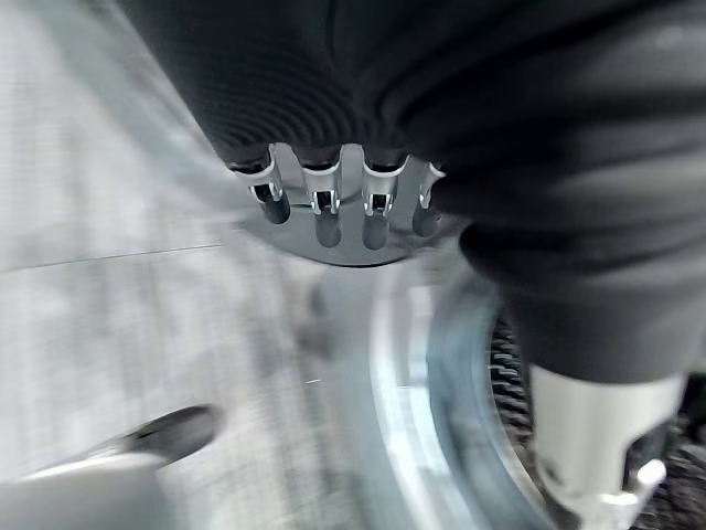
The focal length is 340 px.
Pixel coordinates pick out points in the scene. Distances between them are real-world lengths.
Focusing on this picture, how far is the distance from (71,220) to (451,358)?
574 mm

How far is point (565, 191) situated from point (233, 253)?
0.591 metres

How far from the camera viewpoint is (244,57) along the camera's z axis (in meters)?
0.062

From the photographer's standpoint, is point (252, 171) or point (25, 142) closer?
point (252, 171)

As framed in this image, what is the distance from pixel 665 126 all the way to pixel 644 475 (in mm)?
75

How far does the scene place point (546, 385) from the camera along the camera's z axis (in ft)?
0.252

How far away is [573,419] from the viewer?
0.076 m

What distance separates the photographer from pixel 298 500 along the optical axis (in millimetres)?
531

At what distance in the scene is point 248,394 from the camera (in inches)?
21.42

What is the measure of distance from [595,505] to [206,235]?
0.601 metres

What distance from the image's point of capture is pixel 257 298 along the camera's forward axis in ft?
1.922

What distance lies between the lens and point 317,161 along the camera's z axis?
126mm

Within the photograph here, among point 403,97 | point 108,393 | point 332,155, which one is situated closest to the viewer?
point 403,97

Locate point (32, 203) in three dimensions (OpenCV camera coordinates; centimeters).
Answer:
(-47.8, -11.9, 50.4)

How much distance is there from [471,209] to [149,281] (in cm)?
58.1

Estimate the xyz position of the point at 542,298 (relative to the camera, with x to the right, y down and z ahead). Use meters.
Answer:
(0.034, 0.003, 0.065)

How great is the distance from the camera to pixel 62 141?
21.02 inches

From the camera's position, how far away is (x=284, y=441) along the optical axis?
545mm

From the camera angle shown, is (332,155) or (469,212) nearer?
(469,212)

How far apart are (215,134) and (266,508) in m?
0.575

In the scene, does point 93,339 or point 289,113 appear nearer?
point 289,113

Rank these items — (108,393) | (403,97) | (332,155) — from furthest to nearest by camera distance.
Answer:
1. (108,393)
2. (332,155)
3. (403,97)

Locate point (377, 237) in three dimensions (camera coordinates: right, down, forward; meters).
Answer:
(0.010, -0.025, 0.183)
